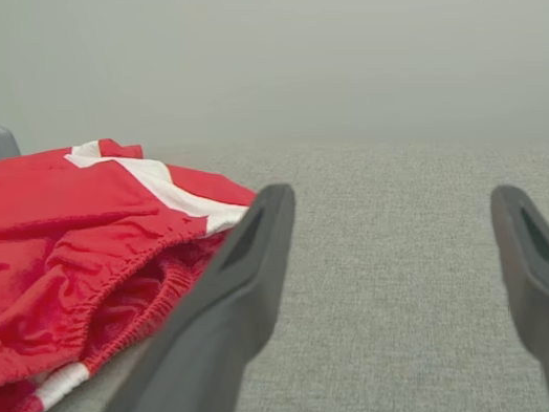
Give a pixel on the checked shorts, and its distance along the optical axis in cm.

No checked shorts in view.

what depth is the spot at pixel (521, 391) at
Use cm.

20.4

